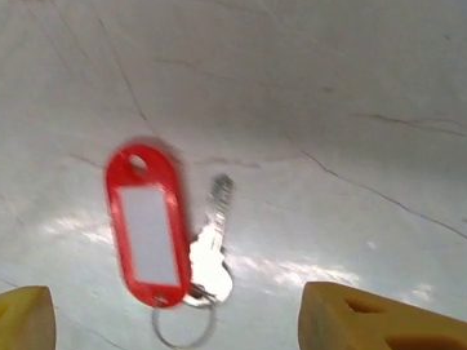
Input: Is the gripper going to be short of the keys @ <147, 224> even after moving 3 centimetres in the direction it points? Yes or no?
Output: yes
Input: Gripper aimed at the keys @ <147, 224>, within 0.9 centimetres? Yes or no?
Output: no
